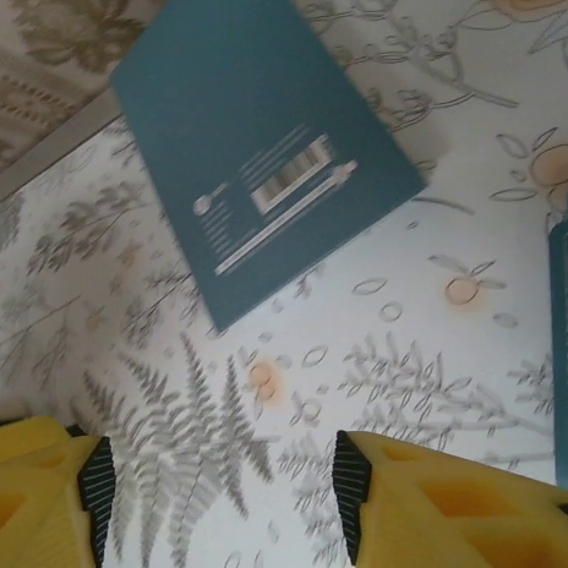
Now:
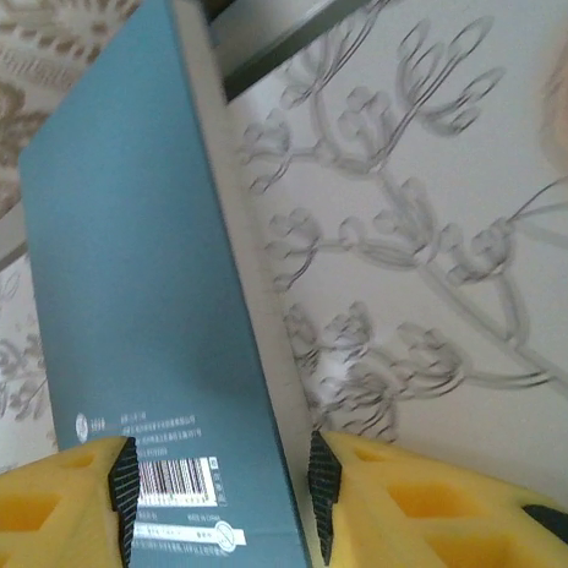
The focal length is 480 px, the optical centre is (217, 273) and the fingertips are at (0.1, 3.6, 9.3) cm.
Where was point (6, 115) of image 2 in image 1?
[109, 18]
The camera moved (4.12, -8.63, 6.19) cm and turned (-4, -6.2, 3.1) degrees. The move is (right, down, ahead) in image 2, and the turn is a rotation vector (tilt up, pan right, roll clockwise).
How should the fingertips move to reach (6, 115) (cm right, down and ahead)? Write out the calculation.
In image 1: (109, 18)
Lens distortion: small
Corrected for the turn = (109, 18) rotated by (4, 6.2, -3.1) degrees = (145, -16)
Shift in x = 145 − 6 = 139 px
Pixels from centre = 145 − 217 = -72 px
Depth = (focal length × move right − pixels from centre × move ahead) ÷ shift = (480 × 4.12 − (-72) × 6.19) ÷ 139 = (1977.6 − (-445.68)) ÷ 139 = 2423.28 ÷ 139 = 17.4 cm
Right of the camera = (x − centre x) × depth ÷ focal length = (6 − 217) × 17.4 ÷ 480 = -7.6 cm
Down from the camera = (y − centre y) × depth ÷ focal length = (115 − 273) × 17.4 ÷ 480 = -5.7 cm
From the fingertips = (right, down, depth) − fingertips = (-7.6, -5.7, 17.4) − (0.1, 3.6, 9.3) = (-7.7, -9.3, 8.1) cm
Between the fingers? no
